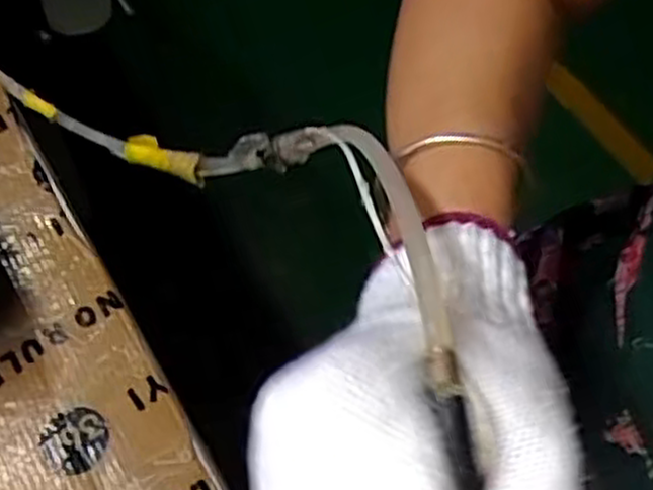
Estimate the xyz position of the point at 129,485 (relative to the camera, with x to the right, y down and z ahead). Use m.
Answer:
(-0.093, 0.113, 0.365)

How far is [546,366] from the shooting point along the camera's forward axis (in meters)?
0.219

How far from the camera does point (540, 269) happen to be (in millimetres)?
428

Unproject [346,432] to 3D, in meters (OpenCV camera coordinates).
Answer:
(0.005, 0.043, 0.181)

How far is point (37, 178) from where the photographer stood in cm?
45.7

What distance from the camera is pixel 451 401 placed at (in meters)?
0.191

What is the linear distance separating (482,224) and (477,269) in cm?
2.1

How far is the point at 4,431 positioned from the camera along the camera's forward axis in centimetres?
37.9

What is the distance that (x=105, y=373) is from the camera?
15.57 inches

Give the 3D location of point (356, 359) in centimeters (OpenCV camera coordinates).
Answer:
(0.7, 2.8, 19.0)

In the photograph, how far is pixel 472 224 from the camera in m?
0.264

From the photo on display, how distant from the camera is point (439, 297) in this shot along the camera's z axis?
0.678ft

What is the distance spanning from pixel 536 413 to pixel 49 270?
30.3 centimetres

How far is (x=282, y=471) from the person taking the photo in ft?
0.628
